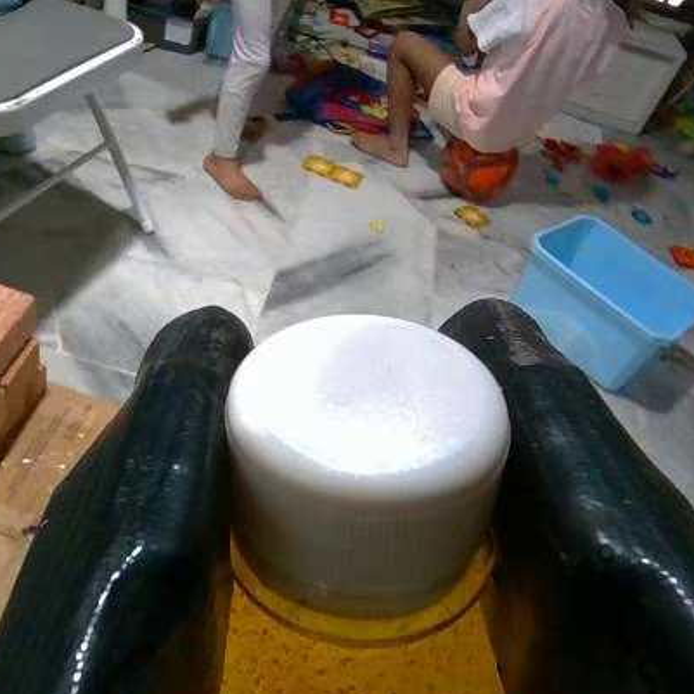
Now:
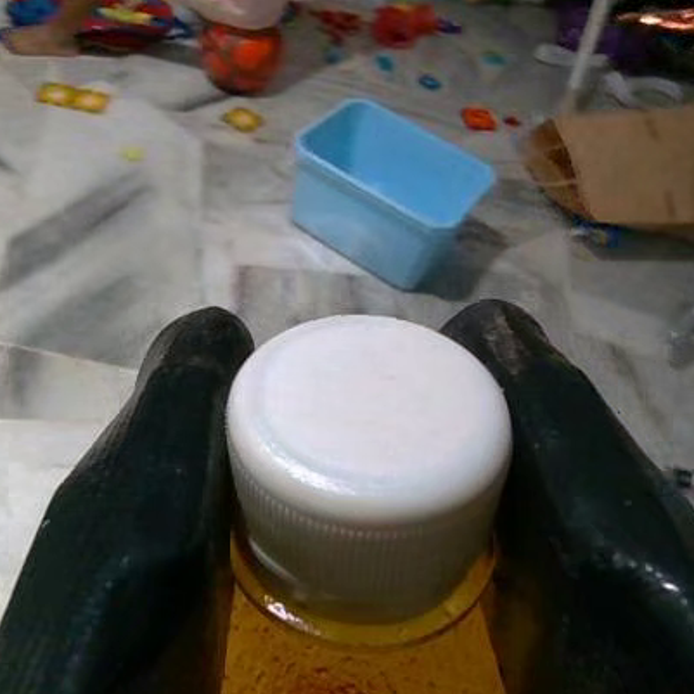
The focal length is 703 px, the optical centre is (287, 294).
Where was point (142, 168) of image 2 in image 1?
[386, 239]
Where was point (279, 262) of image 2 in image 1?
hidden
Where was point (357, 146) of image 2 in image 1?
[580, 257]
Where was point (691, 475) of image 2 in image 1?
out of view
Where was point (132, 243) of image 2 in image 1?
[373, 296]
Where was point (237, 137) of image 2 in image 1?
[467, 230]
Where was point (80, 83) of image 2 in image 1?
[339, 161]
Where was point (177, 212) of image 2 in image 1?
[412, 280]
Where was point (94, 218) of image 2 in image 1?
[344, 270]
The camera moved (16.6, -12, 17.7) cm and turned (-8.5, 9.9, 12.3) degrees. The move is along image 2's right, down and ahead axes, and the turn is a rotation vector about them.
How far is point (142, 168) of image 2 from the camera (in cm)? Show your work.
In image 1: (386, 239)
Lens distortion: small
With the camera's turn undone = (386, 239) rotated by (8.5, -9.9, -12.3) degrees = (240, 126)
Disparity in x = 240 - 142 = 98 px
Pixels from centre = 240 - 287 = -47 px
Depth = (focal length * move right - pixels from centre * move ahead) / disparity = (703 * 16.6 - (-47) * 17.7) / 98 = (11669.8 - (-831.9)) / 98 = 12501.7 / 98 = 127.6 cm
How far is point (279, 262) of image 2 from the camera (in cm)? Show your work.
In image 1: hidden, so can't triangulate
Depth ~ 120.2 cm
